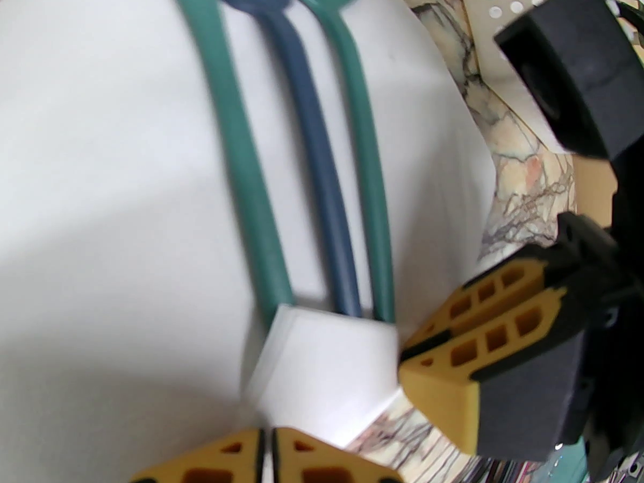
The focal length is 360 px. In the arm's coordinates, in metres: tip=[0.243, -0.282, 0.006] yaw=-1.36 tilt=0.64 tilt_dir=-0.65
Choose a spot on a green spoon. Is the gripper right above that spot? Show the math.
Green spoon: at (325, 8)
Where the gripper would land: (250, 428)
Gap right in the picture ≈ 0.018 m
Gap up in the picture ≈ 0.121 m
Picture right, in the arm's axes = (cos(yaw), sin(yaw)) = (cos(-1.36), sin(-1.36)) = (0.209, -0.978)
Picture up, in the arm's axes = (-sin(yaw), cos(yaw)) = (0.978, 0.209)
Move = gap right × picture right + gap up × picture up = 0.018 × (0.209, -0.978) + 0.121 × (0.978, 0.209) = (0.122, 0.008) m
New position = tip + move = (0.243, -0.282) + (0.122, 0.008) = (0.365, -0.274) m
Length of the move = √(0.122² + 0.008²) = 0.122 m
Lined up (within 0.02 m)? 0.122 ≥ 0.02, so no
